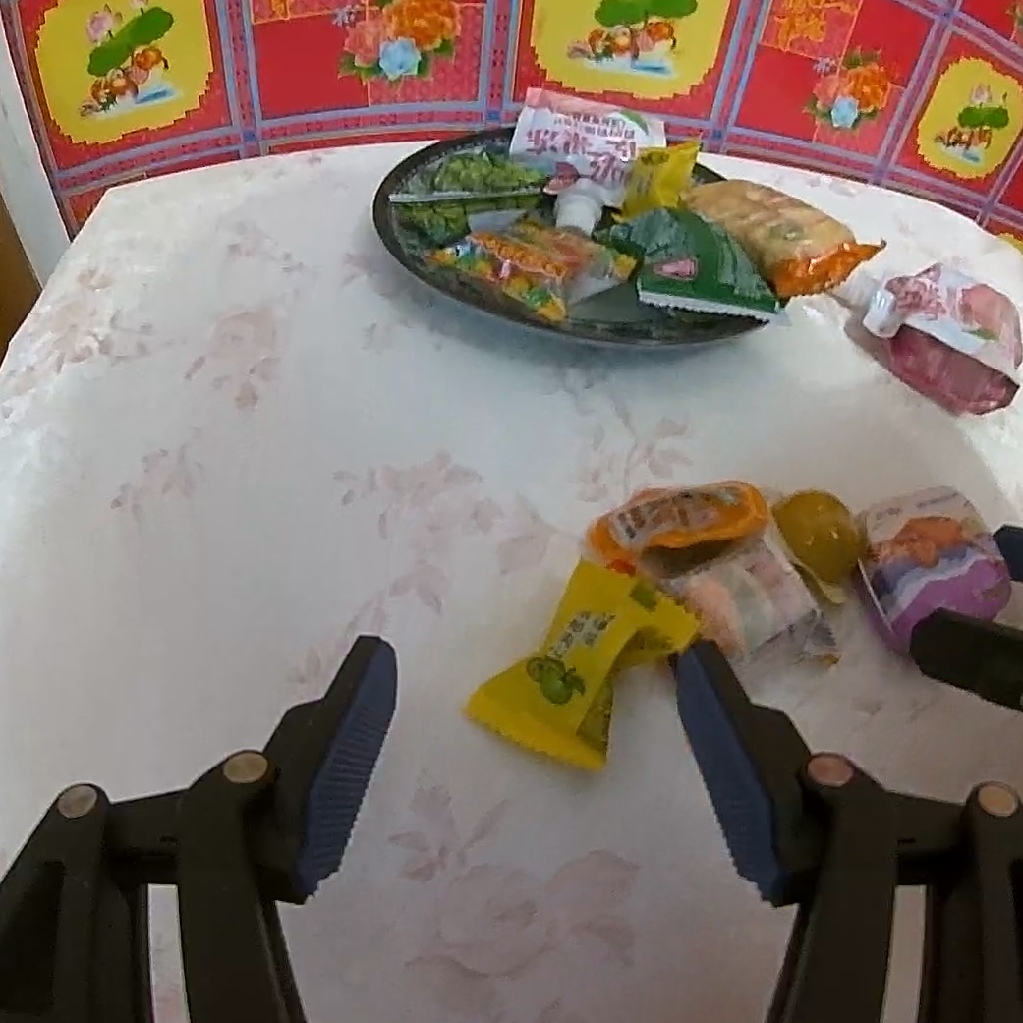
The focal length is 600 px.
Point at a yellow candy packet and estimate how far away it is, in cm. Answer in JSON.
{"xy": [548, 705], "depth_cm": 12.4}
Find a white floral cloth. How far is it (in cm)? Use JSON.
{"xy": [243, 447], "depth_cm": 16.8}
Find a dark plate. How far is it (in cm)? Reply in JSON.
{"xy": [603, 327], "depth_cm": 19.7}
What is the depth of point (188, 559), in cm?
14.7
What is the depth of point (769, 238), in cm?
19.7
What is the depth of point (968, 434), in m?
0.21
